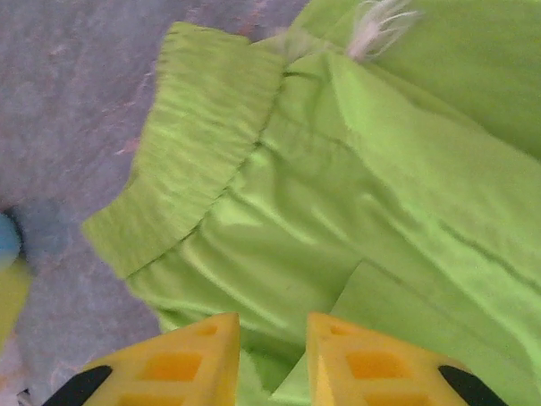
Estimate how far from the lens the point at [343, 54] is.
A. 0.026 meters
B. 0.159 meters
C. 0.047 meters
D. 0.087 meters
B.
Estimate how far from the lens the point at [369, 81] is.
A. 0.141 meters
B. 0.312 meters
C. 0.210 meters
A.
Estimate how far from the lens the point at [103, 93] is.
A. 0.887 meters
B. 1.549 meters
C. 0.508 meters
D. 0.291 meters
D.
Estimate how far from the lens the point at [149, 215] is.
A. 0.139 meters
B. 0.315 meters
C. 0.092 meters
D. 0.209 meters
D.
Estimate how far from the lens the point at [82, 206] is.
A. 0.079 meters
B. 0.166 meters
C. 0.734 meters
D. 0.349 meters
D.
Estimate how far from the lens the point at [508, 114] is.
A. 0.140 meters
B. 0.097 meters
A.
